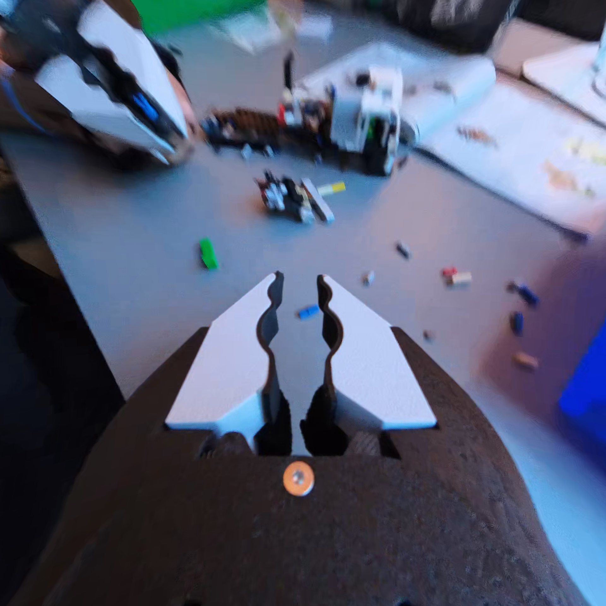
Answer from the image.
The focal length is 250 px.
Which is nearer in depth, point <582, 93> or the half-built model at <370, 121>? The half-built model at <370, 121>.
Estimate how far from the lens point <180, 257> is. About 0.225 m.
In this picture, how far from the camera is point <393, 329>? About 0.094 m.
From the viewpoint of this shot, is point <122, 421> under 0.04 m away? No.
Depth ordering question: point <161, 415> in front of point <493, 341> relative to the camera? Yes.
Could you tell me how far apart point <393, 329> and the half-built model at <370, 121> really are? About 0.231 m.
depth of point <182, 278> About 0.215 m.
